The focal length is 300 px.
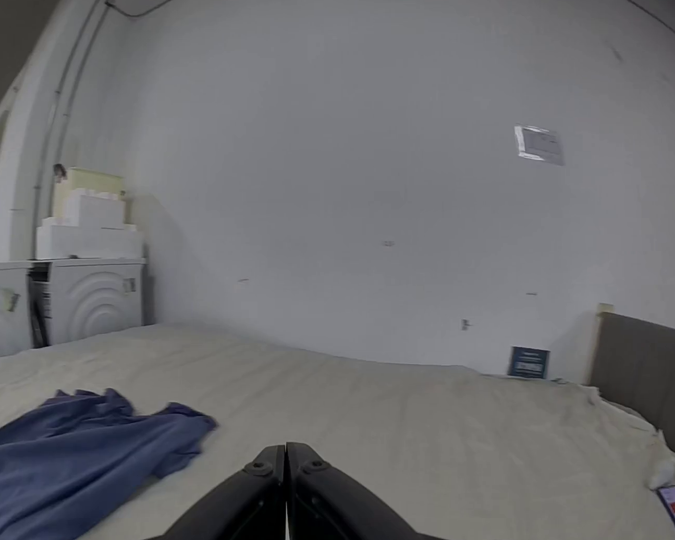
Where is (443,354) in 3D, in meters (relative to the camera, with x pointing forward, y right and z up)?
(1.114, 0.432, -0.322)

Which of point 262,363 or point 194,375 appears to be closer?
point 194,375

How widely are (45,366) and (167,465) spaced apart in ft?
2.131

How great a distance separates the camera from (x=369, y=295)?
1198mm

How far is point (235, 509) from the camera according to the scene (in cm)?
5.3

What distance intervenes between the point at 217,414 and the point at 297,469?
1.884 ft

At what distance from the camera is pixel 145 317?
1.438 m

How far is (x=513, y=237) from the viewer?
1.067m

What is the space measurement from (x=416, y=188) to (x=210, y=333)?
3.592 feet

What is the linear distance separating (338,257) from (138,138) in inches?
61.82

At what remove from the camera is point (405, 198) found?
1177 mm

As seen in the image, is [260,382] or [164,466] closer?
[164,466]

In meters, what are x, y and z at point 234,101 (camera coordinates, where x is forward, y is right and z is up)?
(1.382, -0.508, 0.927)

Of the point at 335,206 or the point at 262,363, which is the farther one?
the point at 335,206

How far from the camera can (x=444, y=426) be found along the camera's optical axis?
0.590 metres

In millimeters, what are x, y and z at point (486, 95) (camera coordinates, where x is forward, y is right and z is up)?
(1092, 673, 787)

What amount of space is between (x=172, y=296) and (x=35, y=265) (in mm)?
767

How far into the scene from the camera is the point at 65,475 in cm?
23.6

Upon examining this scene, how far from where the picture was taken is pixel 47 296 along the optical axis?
0.803m

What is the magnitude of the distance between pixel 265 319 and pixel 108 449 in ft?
3.211

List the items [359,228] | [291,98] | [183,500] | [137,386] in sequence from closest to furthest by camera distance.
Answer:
[183,500], [137,386], [359,228], [291,98]

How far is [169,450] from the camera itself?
0.350 meters

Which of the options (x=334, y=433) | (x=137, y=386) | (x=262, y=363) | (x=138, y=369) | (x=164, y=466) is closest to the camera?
(x=164, y=466)
